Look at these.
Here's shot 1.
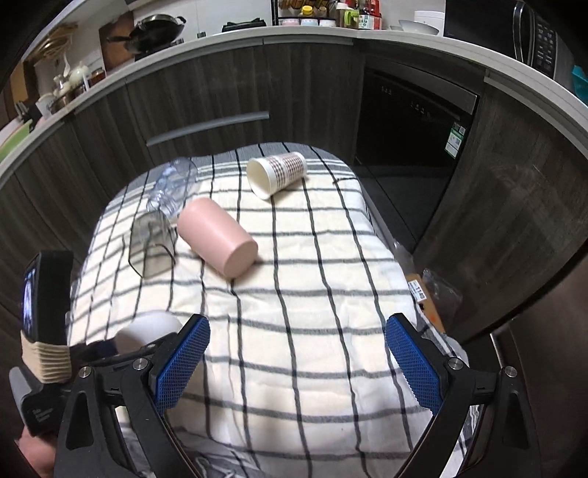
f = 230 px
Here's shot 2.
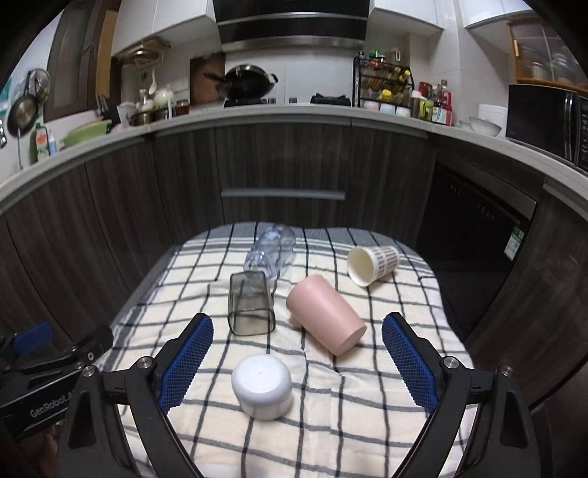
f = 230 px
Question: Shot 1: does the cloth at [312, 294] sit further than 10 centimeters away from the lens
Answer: yep

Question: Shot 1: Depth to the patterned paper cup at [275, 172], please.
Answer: approximately 34.8 centimeters

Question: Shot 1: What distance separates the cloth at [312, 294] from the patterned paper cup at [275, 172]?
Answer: approximately 20.1 centimeters

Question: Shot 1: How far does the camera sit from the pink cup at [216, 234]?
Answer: approximately 26.3 centimeters

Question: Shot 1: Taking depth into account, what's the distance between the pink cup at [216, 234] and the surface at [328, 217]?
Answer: approximately 17.8 centimeters

